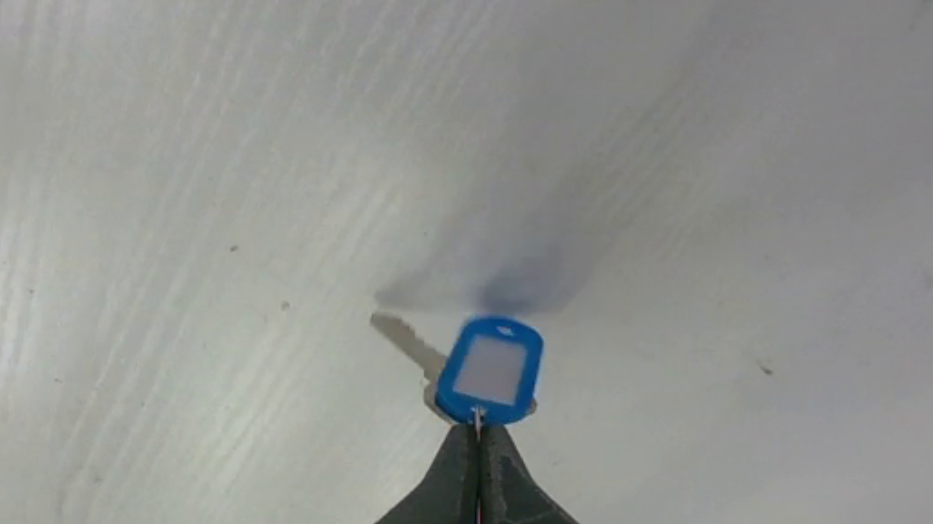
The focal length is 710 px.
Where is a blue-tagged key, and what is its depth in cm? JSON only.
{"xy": [486, 383], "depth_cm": 17.0}
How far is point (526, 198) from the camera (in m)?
0.173
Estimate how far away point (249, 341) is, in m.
0.197
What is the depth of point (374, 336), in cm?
19.9
